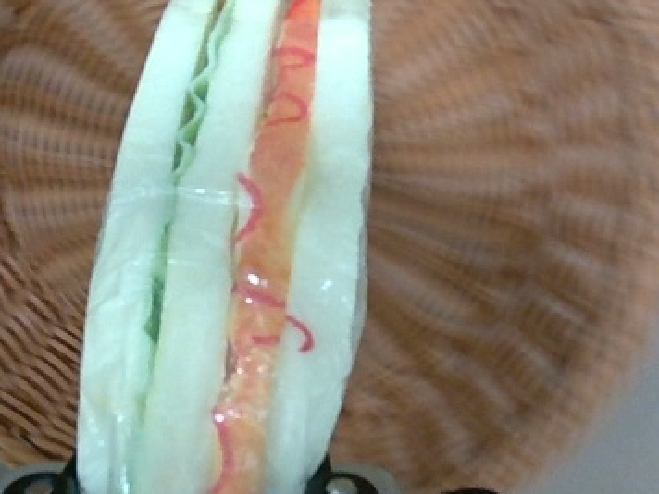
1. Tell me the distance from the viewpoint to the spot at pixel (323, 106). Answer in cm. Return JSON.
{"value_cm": 14.4}
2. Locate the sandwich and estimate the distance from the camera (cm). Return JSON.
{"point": [237, 300], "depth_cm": 12.7}
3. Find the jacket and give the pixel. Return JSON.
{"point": null}
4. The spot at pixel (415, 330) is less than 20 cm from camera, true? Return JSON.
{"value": false}
